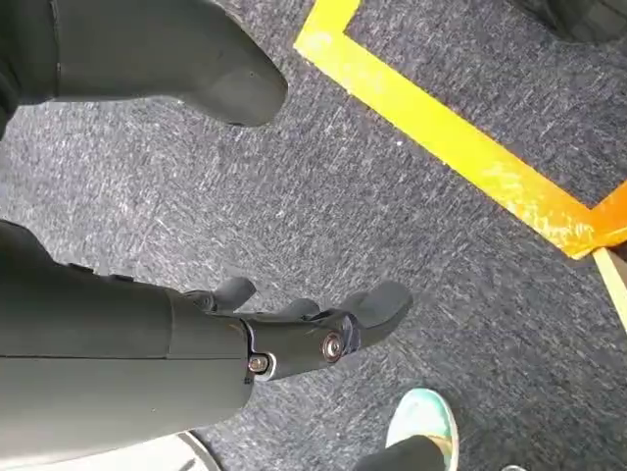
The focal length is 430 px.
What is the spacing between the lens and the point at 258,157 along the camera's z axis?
2.747 feet

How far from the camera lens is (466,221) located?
0.700m

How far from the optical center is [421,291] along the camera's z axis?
771 millimetres

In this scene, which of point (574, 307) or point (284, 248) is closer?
point (574, 307)

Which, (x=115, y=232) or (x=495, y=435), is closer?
(x=495, y=435)

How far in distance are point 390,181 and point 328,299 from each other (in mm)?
277

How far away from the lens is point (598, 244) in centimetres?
62.5

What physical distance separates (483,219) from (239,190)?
1.549 ft

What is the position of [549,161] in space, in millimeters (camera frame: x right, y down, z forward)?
(341, -107, 625)

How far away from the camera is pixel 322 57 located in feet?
2.370

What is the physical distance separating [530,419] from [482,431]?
0.296 feet

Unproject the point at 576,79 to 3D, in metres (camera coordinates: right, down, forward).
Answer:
(0.353, -0.209, 0.581)

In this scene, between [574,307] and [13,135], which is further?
[13,135]

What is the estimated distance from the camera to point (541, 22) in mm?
575

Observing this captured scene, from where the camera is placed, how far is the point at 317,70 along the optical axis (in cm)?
73.2

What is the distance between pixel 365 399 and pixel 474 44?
689 millimetres

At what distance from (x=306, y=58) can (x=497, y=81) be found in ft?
1.025

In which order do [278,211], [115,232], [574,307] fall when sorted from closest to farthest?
1. [574,307]
2. [278,211]
3. [115,232]

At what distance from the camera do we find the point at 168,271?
1050 millimetres

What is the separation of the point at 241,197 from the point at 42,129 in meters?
0.645

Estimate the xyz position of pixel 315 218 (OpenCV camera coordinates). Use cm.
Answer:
(0.4, -3.3, 82.1)

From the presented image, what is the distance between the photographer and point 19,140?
1159mm

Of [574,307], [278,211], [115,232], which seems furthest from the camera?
[115,232]
